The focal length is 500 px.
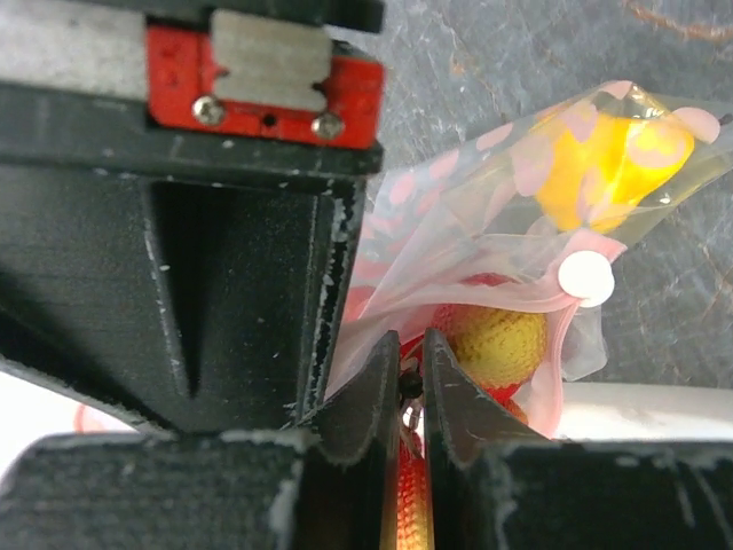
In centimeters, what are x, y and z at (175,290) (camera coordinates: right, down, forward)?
(-2.6, 0.2, 7.2)

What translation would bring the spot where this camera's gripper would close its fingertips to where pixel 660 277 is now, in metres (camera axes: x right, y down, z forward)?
(0.184, -0.017, 0.166)

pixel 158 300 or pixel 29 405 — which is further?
pixel 29 405

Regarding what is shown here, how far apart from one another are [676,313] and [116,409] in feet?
1.09

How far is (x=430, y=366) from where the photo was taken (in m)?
0.11

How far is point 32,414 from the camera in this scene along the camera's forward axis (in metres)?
0.61

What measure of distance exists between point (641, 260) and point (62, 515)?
358mm

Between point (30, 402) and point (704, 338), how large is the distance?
69.3 cm

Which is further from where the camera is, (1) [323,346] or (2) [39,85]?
(1) [323,346]

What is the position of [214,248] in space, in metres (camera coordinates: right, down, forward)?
(-0.020, -0.004, 0.070)

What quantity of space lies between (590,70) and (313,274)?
0.34m

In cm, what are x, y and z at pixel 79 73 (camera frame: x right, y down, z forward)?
(-2.2, -1.6, 4.1)

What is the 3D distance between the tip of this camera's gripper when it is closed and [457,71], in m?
0.35

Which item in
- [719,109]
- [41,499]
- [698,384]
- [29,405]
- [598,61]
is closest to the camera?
[41,499]

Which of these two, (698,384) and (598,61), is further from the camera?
(598,61)

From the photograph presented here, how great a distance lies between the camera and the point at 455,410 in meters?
0.08

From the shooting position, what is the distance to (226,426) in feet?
0.31

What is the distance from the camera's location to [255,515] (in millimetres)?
32

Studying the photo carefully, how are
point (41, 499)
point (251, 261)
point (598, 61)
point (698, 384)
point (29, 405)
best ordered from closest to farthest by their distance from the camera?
point (41, 499)
point (251, 261)
point (698, 384)
point (598, 61)
point (29, 405)

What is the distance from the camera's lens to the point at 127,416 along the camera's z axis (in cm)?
8.9

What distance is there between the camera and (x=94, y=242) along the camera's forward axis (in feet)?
0.22

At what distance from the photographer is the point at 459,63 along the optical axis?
0.43m

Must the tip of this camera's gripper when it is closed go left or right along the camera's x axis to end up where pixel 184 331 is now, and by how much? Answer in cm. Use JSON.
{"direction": "left", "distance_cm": 4.1}

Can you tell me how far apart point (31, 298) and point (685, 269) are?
0.34 metres

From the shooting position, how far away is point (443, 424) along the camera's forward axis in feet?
0.26

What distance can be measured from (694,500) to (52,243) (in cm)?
7.4

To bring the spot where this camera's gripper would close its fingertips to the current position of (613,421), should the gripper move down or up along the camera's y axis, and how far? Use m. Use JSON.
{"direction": "down", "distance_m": 0.044}
